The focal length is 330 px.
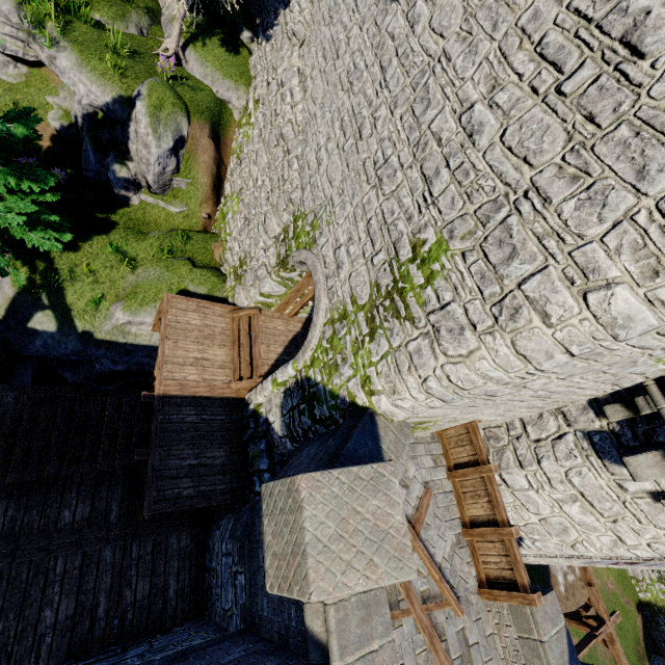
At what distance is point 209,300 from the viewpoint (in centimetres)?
1195

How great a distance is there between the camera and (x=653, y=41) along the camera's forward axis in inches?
134

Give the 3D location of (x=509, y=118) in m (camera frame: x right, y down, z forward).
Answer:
(2.45, -2.95, 4.60)

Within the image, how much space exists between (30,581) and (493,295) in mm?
11255

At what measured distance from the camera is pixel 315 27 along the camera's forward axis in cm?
1077

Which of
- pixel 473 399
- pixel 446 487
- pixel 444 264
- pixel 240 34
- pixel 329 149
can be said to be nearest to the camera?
pixel 444 264

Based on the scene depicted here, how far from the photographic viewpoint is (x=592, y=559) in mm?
9617

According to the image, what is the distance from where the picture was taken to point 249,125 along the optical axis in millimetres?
12523

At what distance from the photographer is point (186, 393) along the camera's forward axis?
9.22 m

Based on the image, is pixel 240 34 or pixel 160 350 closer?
pixel 160 350

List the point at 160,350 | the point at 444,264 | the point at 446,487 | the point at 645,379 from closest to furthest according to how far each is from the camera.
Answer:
the point at 444,264 → the point at 645,379 → the point at 446,487 → the point at 160,350

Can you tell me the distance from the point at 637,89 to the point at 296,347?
9.66m

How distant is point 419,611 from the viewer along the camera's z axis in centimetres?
598

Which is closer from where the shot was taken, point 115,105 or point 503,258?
point 503,258

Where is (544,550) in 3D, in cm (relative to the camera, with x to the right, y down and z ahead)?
(580, 594, 907)

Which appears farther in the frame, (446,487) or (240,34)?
(240,34)

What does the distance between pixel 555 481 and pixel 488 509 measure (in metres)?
1.90

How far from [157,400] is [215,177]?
8585 mm

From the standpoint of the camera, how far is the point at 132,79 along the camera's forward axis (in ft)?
34.7

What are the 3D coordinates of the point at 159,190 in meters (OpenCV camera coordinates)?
(-6.10, -5.00, 11.72)

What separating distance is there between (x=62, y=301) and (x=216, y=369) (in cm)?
544

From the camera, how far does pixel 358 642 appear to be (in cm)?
424

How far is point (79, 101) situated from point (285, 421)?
1180cm
